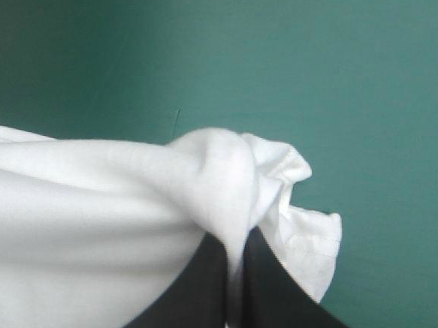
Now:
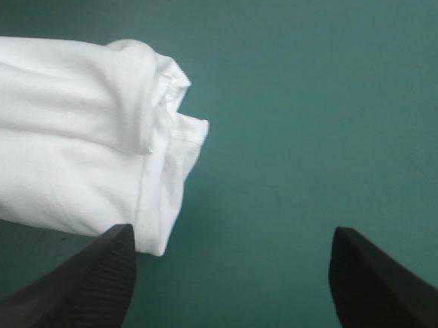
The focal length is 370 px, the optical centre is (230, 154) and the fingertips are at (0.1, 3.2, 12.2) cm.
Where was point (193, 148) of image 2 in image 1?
[326, 264]
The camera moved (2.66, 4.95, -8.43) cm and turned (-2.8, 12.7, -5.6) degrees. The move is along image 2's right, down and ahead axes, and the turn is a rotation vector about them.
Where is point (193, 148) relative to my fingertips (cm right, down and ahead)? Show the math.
Match in image 1: (326, 264)
Lens distortion: small
Without the rotation = (326, 264) rotated by (2.8, -12.7, 5.6) degrees = (232, 246)
Disparity in y = 246 - 148 = 98 px
Pixels from centre = 246 - 154 = 92 px
Depth = (focal length · move down - pixels from centre · move ahead) / disparity = (370 · 4.95 - 92 · (-8.43)) / 98 = (1831.5 - (-775.56)) / 98 = 2607.06 / 98 = 26.6 cm
Right of the camera = (x - centre x) · depth / focal length = (193 - 230) · 26.6 / 370 = -2.7 cm
Down from the camera = (y - centre y) · depth / focal length = (148 - 154) · 26.6 / 370 = -0.4 cm
From the fingertips = (right, down, depth) - fingertips = (-2.7, -0.4, 26.6) - (0.1, 3.2, 12.2) = (-2.8, -3.6, 14.4) cm
Is that point where the fingertips would close? no
